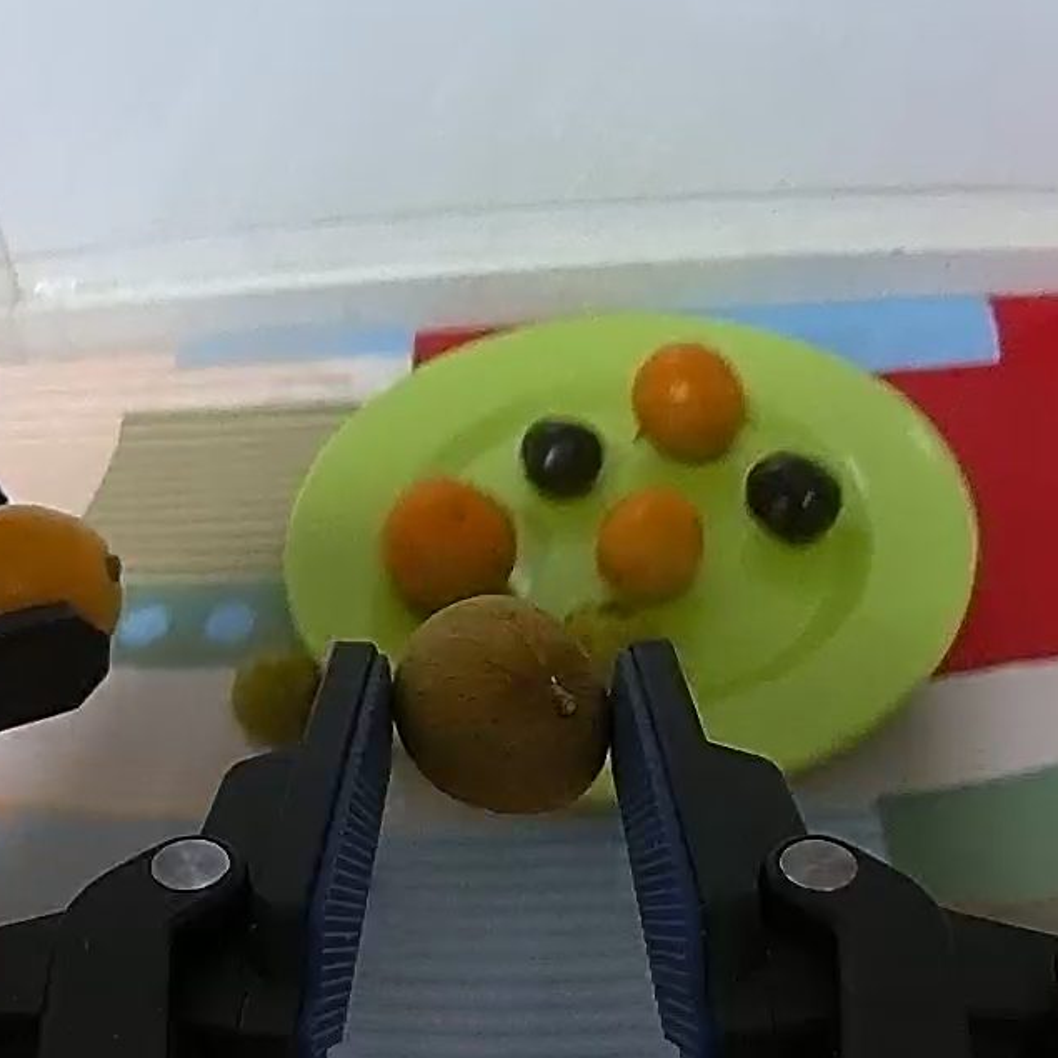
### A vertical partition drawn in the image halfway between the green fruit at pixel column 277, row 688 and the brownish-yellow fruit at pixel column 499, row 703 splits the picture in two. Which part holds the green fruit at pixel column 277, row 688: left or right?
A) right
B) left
B

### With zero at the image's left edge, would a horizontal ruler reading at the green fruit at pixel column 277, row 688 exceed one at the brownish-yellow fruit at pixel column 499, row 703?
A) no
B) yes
A

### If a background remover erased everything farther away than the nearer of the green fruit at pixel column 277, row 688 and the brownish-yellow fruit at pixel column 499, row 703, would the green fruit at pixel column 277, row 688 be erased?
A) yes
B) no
A

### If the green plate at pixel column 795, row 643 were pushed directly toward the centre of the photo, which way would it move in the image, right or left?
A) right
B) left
B

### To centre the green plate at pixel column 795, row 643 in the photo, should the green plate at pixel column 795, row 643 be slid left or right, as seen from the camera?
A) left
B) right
A

